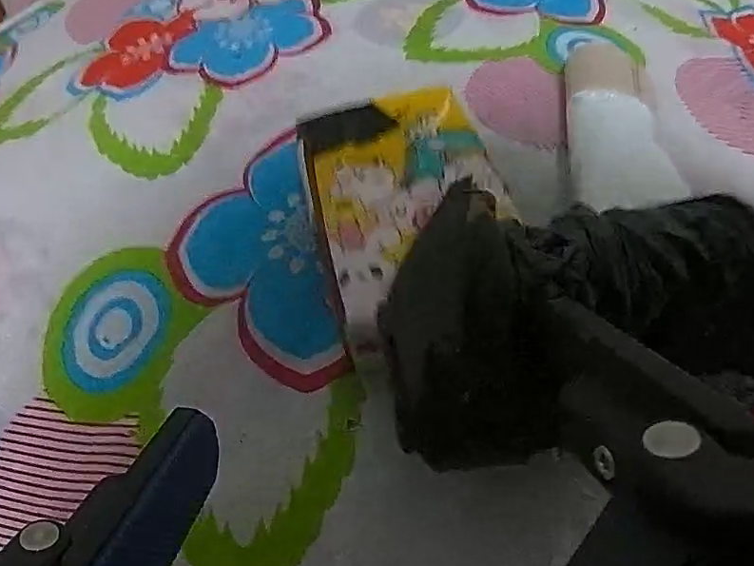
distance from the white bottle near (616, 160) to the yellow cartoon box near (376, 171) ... 7 cm.
